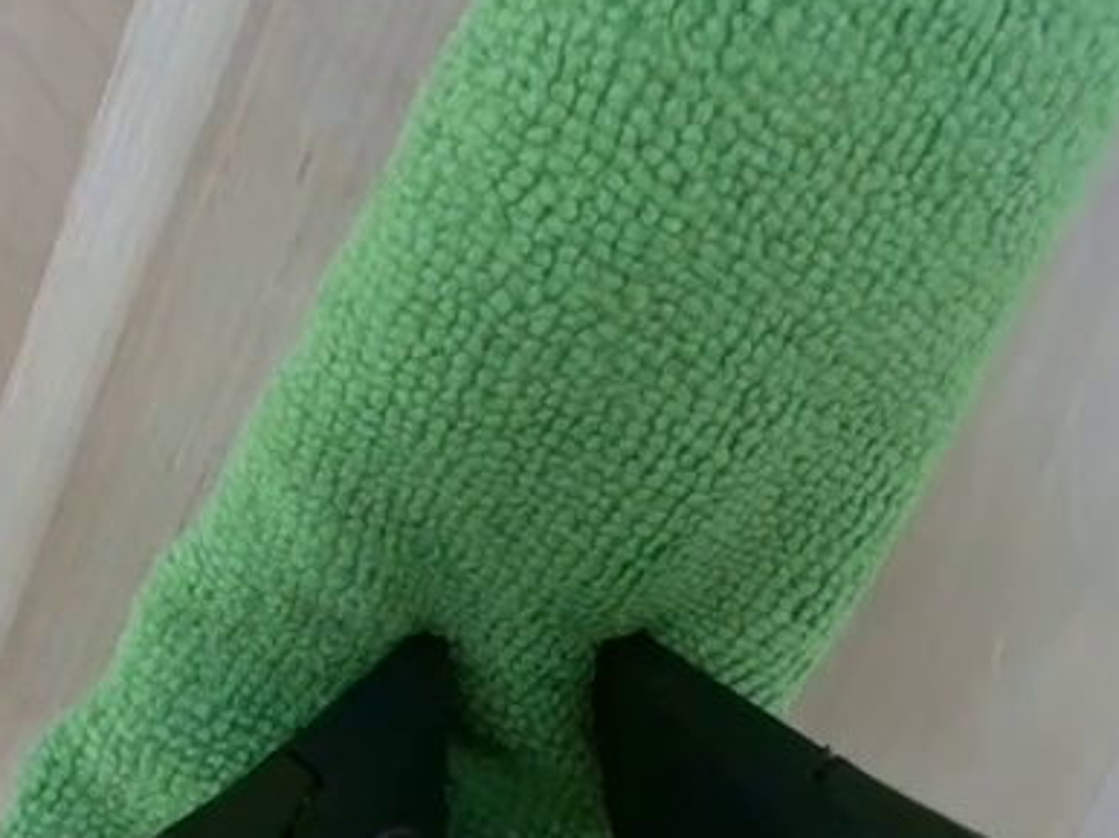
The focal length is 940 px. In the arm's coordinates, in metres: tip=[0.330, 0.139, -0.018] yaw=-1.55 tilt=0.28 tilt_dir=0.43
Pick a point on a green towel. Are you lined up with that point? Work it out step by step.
Green towel: at (604, 419)
Where the gripper would land: (529, 680)
Offset right in the picture ≈ 0.008 m
Offset up in the picture ≈ 0.030 m
Picture right, in the arm's axes = (cos(yaw), sin(yaw)) = (cos(-1.55), sin(-1.55)) = (0.021, -1.000)
Picture up, in the arm's axes = (-sin(yaw), cos(yaw)) = (1.000, 0.021)
Move = offset right × picture right + offset up × picture up = 0.008 × (0.021, -1.000) + 0.030 × (1.000, 0.021) = (0.030, -0.007) m
Target = tip + move = (0.330, 0.139) + (0.030, -0.007) = (0.360, 0.132) m
Distance to move = √(0.030² + (-0.007)²) = 0.031 m
Lined up (within 0.02 m)? 0.031 ≥ 0.02, so no
